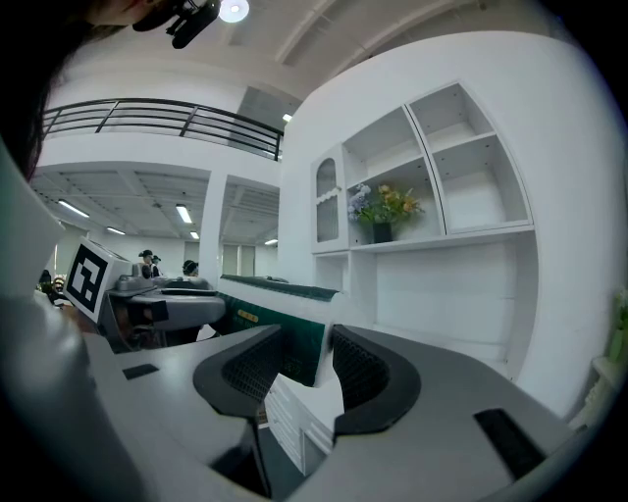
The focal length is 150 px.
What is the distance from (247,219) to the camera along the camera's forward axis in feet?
11.338

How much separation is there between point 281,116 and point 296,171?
6.275 feet

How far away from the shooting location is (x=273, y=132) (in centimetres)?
226.2

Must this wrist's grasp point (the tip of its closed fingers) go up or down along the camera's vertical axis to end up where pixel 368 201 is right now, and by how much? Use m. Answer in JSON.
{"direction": "up", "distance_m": 0.287}

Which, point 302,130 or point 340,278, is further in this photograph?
point 302,130

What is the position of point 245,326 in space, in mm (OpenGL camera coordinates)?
(-61, -70, -121)

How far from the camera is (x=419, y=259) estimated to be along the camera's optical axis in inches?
25.24

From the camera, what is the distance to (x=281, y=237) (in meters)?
1.904

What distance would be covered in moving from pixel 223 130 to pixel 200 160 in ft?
2.817

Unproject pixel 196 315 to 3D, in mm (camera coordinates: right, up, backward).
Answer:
(-113, -63, -117)

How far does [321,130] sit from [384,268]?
153.9 cm

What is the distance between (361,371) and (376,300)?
33.13 inches

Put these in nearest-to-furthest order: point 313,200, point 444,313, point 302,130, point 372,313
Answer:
point 444,313 < point 372,313 < point 313,200 < point 302,130

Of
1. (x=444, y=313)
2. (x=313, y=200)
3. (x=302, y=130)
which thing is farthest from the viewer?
(x=302, y=130)

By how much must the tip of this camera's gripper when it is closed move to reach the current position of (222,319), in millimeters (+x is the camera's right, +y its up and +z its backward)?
(-92, -23, -34)

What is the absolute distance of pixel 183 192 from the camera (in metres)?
2.176

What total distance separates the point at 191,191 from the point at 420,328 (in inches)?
138.04

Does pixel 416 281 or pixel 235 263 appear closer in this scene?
pixel 416 281

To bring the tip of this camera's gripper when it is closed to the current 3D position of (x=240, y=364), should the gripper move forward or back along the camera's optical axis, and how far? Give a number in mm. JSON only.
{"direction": "back", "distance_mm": 45}

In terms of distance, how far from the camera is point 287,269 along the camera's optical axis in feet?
5.577

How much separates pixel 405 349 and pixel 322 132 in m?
1.822

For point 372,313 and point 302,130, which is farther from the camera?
point 302,130

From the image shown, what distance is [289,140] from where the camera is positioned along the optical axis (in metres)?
2.006

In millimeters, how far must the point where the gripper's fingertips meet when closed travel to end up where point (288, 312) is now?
13

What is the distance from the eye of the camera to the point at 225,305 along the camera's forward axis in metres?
0.135

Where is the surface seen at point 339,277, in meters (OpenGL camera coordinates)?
(0.184, -0.191, -1.012)

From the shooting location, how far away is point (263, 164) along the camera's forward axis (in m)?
1.937
